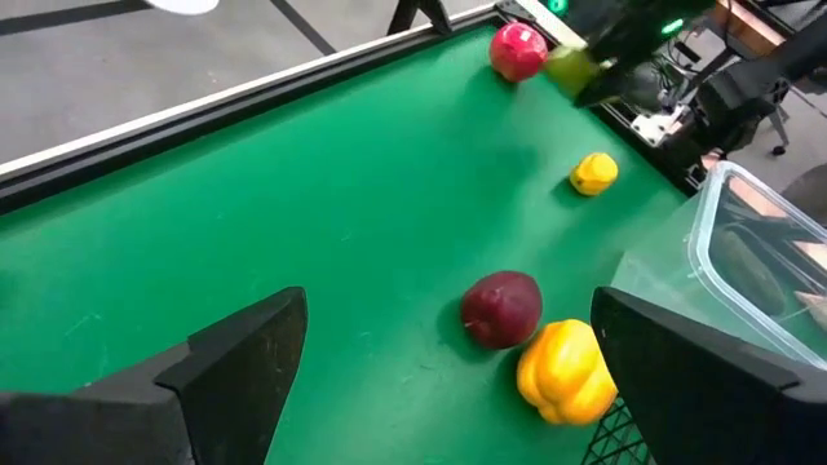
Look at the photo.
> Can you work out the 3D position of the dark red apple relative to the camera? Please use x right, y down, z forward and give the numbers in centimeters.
(7.1, 5.9, 34.6)
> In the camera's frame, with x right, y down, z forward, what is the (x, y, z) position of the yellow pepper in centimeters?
(11.7, 10.7, 32.7)
